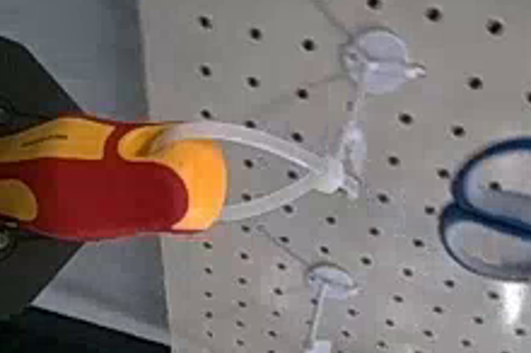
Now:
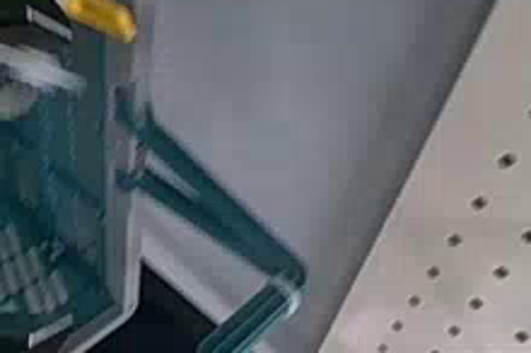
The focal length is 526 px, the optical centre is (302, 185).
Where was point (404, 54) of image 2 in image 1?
[109, 14]
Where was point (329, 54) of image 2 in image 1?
[54, 36]
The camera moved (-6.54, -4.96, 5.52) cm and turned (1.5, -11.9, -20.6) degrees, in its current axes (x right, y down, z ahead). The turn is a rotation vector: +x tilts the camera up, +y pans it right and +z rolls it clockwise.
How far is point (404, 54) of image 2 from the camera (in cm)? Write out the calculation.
In image 1: (109, 14)
Lens distortion: small
Without the rotation = (109, 14) rotated by (-1.5, 11.9, 20.6) degrees = (290, 0)
Disparity in x = 290 - 404 = -114 px
Pixels from centre = 290 - 302 = -12 px
Depth = (focal length * move right - pixels from centre * move ahead) / disparity = (526 * (-6.54) - (-12) * 5.52) / (-114) = (-3440.04 - (-66.24)) / (-114) = -3373.8 / (-114) = 29.6 cm
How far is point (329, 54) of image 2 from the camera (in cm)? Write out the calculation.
In image 1: (54, 36)
Lens distortion: small
Without the rotation = (54, 36) rotated by (-1.5, 11.9, 20.6) degrees = (236, 5)
Disparity in x = 236 - 329 = -93 px
Pixels from centre = 236 - 302 = -66 px
Depth = (focal length * move right - pixels from centre * move ahead) / disparity = (526 * (-6.54) - (-66) * 5.52) / (-93) = (-3440.04 - (-364.32)) / (-93) = -3075.72 / (-93) = 33.1 cm
